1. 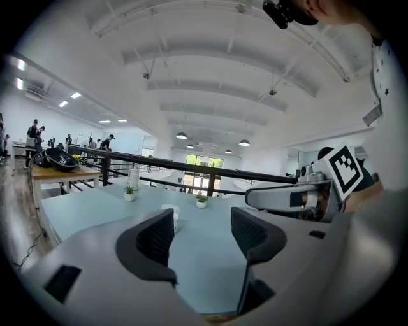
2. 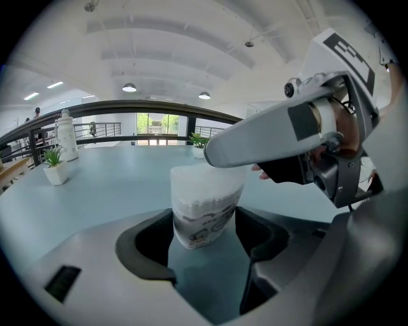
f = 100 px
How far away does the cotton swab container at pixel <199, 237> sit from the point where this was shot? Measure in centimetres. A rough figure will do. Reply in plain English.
The camera is 8 centimetres from the cotton swab container at pixel <199, 237>.
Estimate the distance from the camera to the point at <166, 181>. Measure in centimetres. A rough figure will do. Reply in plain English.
I'd estimate 20 centimetres.
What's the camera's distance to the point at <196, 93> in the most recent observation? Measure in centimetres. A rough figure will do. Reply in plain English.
The point at <196, 93> in the most recent observation sits about 516 centimetres away.
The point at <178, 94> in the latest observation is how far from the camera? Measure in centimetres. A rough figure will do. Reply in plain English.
It's 494 centimetres away.
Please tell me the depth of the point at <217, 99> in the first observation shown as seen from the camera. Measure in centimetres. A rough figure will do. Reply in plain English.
Depth: 346 centimetres.
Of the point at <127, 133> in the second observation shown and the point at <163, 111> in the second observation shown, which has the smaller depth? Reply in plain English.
Pretty sure it's the point at <163, 111> in the second observation shown.
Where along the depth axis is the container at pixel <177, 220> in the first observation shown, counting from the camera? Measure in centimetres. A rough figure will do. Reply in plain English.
It's roughly 32 centimetres from the lens.
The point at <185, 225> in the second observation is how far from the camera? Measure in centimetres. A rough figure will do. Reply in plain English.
Roughly 7 centimetres from the viewpoint.
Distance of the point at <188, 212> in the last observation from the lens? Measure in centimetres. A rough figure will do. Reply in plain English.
Roughly 8 centimetres from the viewpoint.
